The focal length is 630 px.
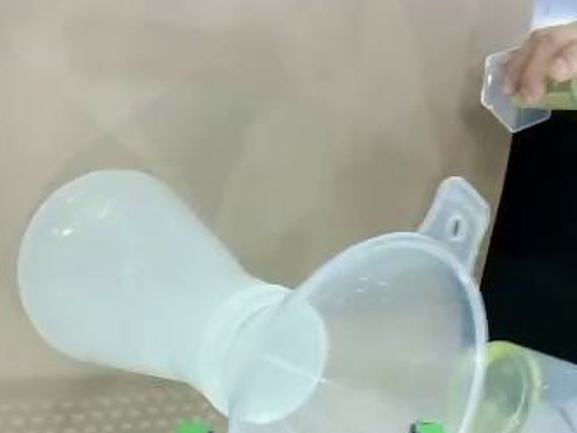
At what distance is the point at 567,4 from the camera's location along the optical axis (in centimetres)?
201.5

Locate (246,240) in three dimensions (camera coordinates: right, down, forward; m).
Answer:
(-0.026, 0.014, 0.389)

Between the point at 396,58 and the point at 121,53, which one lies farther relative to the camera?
the point at 396,58

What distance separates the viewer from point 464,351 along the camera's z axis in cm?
19.3

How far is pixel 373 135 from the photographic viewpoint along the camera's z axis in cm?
43.8

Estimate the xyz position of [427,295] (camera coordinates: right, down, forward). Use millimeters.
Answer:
(42, 23, 187)

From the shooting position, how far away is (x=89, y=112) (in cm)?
32.3

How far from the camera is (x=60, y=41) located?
30.8 centimetres

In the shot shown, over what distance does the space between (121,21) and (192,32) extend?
0.043 meters

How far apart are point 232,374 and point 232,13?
0.243 m

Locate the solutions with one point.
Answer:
(497, 395)

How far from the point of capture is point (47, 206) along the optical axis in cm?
31.6

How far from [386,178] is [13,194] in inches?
10.08

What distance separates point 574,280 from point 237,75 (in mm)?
328

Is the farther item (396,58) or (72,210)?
(396,58)

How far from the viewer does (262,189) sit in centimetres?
39.2

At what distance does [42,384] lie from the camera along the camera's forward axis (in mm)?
324

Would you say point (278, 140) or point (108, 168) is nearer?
point (108, 168)
